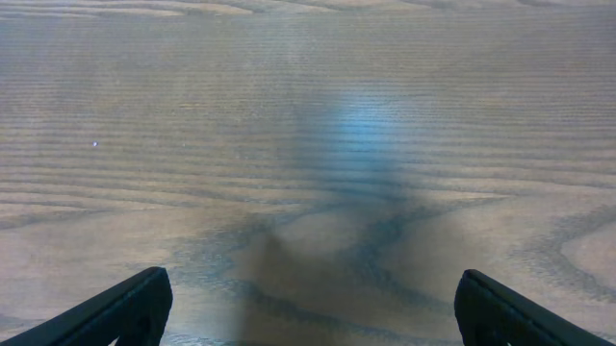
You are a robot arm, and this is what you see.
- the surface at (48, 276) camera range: 18.4 cm.
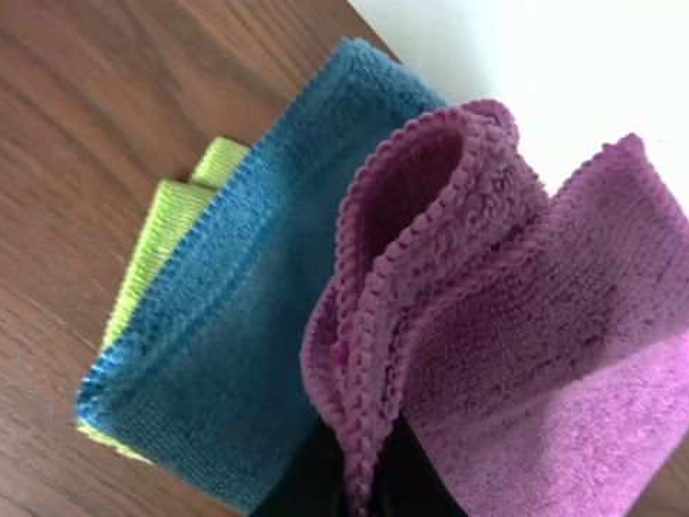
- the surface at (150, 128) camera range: 19.8 cm.
